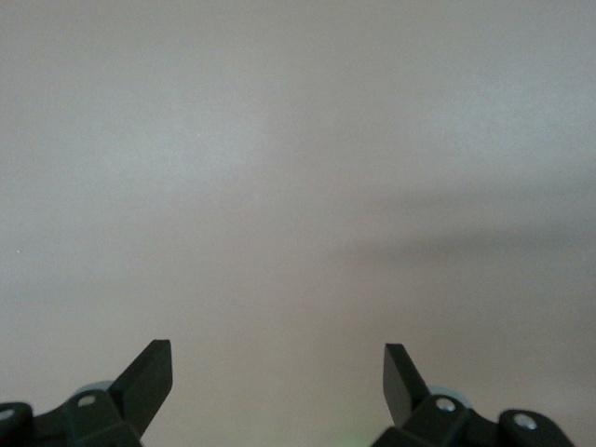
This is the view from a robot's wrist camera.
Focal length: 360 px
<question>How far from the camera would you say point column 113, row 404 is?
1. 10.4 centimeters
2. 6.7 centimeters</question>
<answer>1.</answer>
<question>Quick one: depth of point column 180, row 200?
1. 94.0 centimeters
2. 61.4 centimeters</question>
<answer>2.</answer>
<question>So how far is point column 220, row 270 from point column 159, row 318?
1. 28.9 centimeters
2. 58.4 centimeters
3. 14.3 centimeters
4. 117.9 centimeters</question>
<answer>3.</answer>
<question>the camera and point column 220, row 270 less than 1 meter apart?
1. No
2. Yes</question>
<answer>2.</answer>
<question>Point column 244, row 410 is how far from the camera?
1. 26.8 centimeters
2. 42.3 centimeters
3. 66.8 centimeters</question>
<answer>3.</answer>
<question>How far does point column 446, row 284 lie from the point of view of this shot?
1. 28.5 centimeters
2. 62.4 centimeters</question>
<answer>2.</answer>
